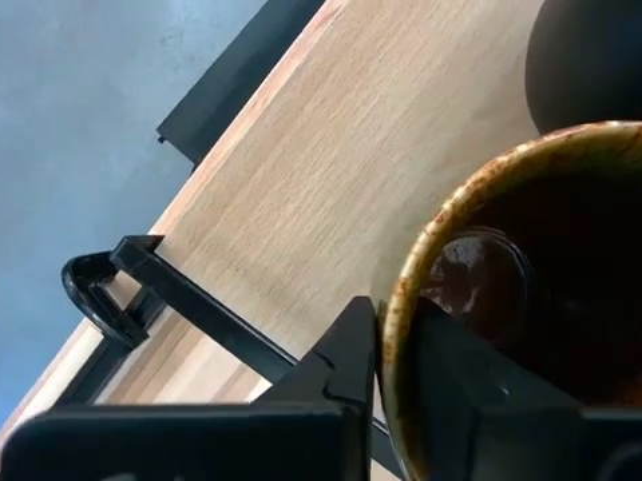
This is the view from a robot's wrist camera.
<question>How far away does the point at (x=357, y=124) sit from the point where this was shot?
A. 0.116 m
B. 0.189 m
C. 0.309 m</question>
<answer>B</answer>
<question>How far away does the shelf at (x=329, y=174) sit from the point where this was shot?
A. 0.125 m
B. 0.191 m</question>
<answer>B</answer>
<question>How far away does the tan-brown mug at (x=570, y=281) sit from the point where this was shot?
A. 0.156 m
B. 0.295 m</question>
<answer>A</answer>
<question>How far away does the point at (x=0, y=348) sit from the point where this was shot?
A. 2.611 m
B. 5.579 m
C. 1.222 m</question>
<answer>C</answer>
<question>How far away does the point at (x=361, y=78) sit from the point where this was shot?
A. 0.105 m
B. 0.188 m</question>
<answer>B</answer>
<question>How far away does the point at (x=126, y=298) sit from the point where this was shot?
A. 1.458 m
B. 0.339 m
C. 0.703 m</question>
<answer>B</answer>
